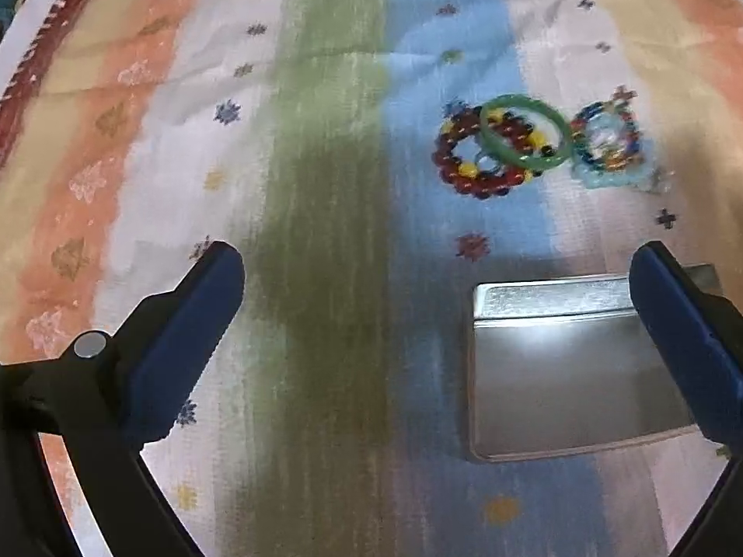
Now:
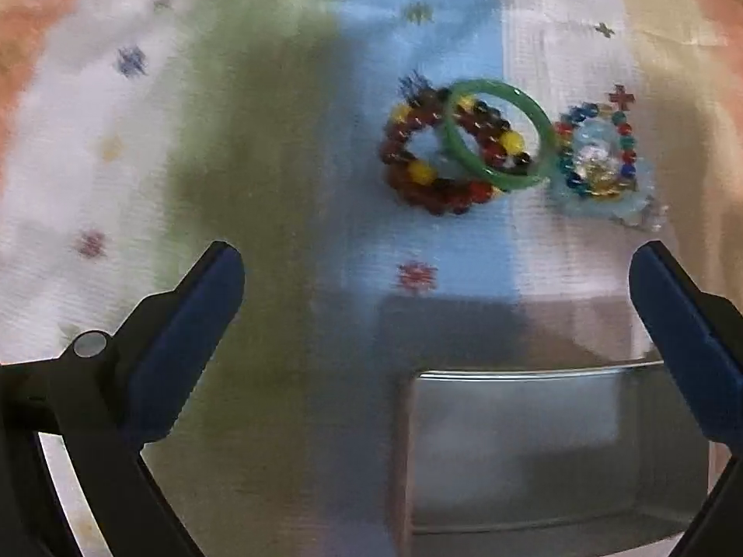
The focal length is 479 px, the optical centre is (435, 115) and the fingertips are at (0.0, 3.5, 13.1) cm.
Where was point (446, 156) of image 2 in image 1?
[486, 155]
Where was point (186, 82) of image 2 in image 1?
[274, 125]
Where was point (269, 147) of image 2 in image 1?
[346, 165]
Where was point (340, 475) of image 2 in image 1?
[420, 411]
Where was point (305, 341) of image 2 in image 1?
[385, 303]
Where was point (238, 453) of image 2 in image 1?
[332, 398]
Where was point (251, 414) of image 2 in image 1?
[344, 364]
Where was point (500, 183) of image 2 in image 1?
[532, 168]
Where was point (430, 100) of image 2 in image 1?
[469, 116]
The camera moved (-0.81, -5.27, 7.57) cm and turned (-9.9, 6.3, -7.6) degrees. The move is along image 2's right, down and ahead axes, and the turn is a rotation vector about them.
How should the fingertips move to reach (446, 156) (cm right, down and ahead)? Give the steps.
Match in image 1: (486, 155)
Lens distortion: small
With the camera's turn undone = (486, 155) rotated by (9.9, -6.3, 7.6) degrees = (433, 75)
Shift in y = 75 - 156 = -81 px
Pixels from centre = 75 - 115 = -40 px
Depth = (focal length · move down - pixels from centre · move ahead) / shift = (479 · (-5.27) - (-40) · 7.57) / (-81) = (-2524.33 - (-302.8)) / (-81) = -2221.53 / (-81) = 27.4 cm
Right of the camera = (x - centre x) · depth / focal length = (446 - 435) · 27.4 / 479 = 0.6 cm
Down from the camera = (y - centre y) · depth / focal length = (156 - 115) · 27.4 / 479 = 2.3 cm
From the fingertips = (right, down, depth) - fingertips = (0.6, 2.3, 27.4) - (0.0, 3.5, 13.1) = (0.6, -1.2, 14.3) cm
Between the fingers? no
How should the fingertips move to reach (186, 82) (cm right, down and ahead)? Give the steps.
Match in image 1: (274, 125)
Lens distortion: large, but it has little effect on this depth
With the camera's turn undone = (274, 125) rotated by (9.9, -6.3, 7.6) degrees = (216, 14)
Shift in y = 14 - 82 = -68 px
Pixels from centre = 14 - 115 = -101 px
Depth = (focal length · move down - pixels from centre · move ahead) / shift = (479 · (-5.27) - (-101) · 7.57) / (-68) = (-2524.33 - (-764.57)) / (-68) = -1759.76 / (-68) = 25.9 cm
Right of the camera ≈ -14.9 cm
Down from the camera ≈ -2.0 cm
From the fingertips = (right, down, depth) - fingertips = (-14.9, -2.0, 25.9) - (0.0, 3.5, 13.1) = (-14.9, -5.5, 12.8) cm
Between the fingers? no
